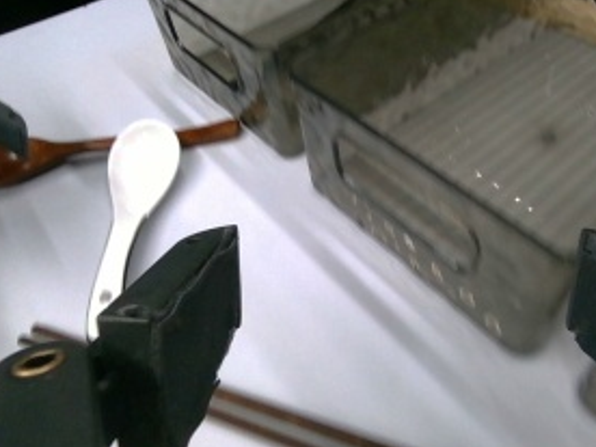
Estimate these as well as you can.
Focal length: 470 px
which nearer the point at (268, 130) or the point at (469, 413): the point at (469, 413)
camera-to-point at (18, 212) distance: 29.7 centimeters
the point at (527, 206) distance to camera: 23.8 centimeters
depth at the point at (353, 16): 24.6 centimeters
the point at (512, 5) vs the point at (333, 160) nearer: the point at (333, 160)
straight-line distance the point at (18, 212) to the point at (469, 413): 27.2 centimeters
